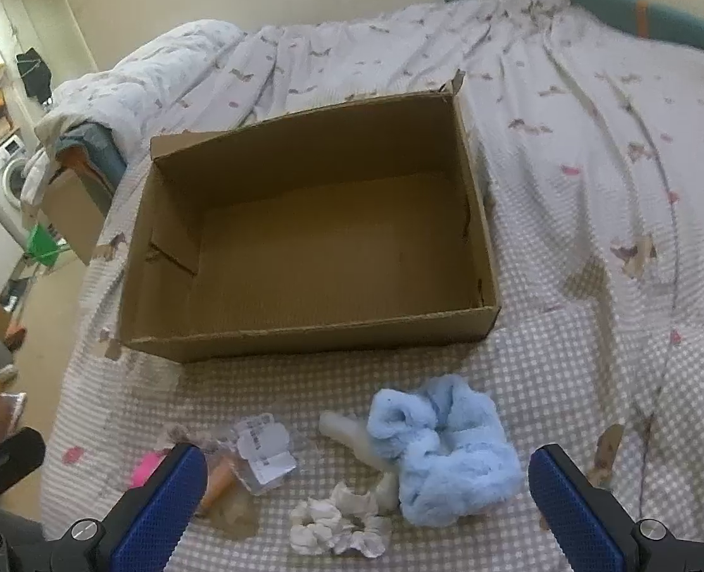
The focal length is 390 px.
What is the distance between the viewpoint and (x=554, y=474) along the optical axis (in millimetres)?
80

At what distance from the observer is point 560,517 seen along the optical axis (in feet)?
0.241

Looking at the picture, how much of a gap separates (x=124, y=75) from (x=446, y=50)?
2.690 feet

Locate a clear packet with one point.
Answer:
(263,453)

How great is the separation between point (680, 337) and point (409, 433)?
0.229 m

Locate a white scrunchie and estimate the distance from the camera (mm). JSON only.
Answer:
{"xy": [342, 526], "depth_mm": 199}

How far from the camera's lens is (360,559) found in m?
0.194

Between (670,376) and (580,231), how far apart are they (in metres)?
0.163

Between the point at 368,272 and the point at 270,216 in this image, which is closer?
the point at 368,272

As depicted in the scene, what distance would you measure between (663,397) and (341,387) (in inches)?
9.31

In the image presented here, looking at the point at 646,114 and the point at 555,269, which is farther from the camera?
the point at 646,114

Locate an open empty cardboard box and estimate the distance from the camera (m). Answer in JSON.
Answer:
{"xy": [310, 336], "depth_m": 0.254}

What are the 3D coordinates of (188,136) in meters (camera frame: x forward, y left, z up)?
(0.407, 0.191, 0.180)

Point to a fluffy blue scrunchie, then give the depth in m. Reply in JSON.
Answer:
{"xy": [446, 459], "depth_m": 0.187}

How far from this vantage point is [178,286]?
0.365 m

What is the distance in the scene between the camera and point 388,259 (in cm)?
35.0

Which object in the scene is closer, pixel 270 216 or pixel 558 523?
pixel 558 523

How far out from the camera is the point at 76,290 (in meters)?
1.521

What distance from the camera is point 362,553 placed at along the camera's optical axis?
0.196 m

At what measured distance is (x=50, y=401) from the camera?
1.096m

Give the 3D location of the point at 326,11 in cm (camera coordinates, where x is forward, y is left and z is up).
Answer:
(141.4, 12.7, 123.1)
